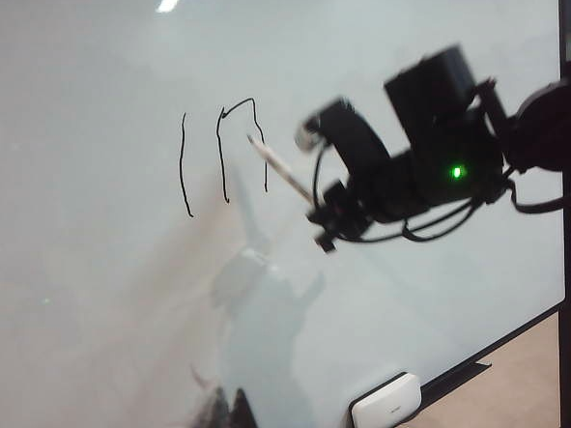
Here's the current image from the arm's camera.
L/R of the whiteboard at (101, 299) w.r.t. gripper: left
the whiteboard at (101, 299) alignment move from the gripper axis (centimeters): left: 18.3, then down: 23.0
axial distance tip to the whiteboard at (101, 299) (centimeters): 32.8
